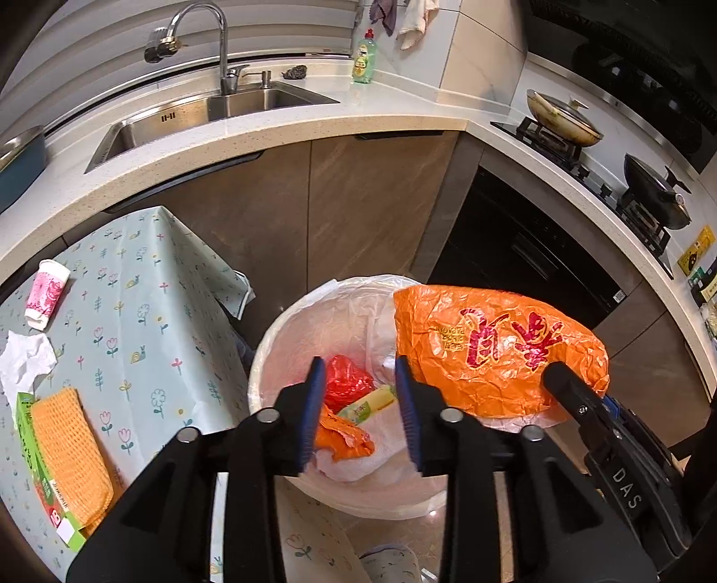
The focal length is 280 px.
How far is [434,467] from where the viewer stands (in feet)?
0.207

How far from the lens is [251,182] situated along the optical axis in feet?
1.508

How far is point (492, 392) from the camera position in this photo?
138mm

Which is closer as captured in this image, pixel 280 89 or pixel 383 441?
pixel 383 441

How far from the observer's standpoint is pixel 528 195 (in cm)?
63.7

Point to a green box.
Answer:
(41, 467)

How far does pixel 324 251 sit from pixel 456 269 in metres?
0.528

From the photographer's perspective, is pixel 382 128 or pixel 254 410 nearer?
pixel 254 410

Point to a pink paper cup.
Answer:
(45,294)

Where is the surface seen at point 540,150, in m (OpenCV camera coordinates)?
(0.553, -0.431, 0.630)

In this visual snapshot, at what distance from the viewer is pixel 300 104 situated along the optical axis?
22.96 inches

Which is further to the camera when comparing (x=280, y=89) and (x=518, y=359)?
(x=280, y=89)

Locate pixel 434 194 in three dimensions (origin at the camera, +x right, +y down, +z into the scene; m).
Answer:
(0.260, -0.332, 0.888)

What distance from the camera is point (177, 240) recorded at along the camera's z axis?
13.74 inches

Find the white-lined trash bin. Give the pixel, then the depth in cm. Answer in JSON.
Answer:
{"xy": [287, 328], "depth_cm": 27.0}

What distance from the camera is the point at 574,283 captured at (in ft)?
2.029

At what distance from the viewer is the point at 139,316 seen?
0.215 meters

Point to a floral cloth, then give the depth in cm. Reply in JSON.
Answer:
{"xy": [135, 305], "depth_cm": 22.1}

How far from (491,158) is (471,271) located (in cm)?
41.8

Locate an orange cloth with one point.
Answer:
[72,453]

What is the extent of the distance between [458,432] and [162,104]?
100.8 cm

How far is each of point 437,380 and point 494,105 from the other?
122.6cm

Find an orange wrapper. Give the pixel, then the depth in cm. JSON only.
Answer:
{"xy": [343, 433], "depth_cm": 29.9}
